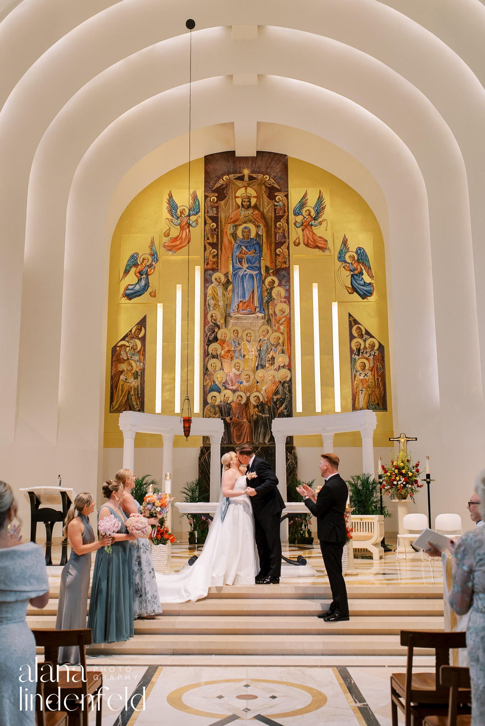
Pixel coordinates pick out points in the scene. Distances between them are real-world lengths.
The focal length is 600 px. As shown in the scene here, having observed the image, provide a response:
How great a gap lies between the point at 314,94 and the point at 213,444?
9.19 metres

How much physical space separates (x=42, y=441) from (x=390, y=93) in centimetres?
1045

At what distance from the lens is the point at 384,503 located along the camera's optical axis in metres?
15.4

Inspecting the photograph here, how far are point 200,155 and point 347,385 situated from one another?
7.95 metres

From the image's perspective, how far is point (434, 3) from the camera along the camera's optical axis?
33.8ft

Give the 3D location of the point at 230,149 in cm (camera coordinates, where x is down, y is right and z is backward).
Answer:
(-631, -37, -1759)

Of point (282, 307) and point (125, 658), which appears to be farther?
point (282, 307)

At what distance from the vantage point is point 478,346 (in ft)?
39.3

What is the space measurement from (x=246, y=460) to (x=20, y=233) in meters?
6.74

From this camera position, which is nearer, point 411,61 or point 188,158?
point 411,61

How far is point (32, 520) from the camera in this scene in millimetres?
9344

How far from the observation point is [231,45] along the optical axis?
12969 mm

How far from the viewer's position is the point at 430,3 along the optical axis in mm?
10328

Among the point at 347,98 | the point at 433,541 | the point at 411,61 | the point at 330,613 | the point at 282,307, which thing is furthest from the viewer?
the point at 282,307

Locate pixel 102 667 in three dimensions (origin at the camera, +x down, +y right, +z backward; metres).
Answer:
(2.75, -1.26, -5.39)

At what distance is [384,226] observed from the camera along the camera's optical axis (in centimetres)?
1650

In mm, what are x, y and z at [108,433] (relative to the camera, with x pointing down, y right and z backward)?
(1911, -3611, -16125)

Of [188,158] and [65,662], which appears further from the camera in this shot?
[188,158]

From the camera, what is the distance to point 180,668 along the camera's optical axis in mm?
5484

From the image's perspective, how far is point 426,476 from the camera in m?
11.5

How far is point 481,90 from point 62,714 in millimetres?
11747

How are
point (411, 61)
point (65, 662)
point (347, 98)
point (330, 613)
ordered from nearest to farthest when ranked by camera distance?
1. point (65, 662)
2. point (330, 613)
3. point (411, 61)
4. point (347, 98)

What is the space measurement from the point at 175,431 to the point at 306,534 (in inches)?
162
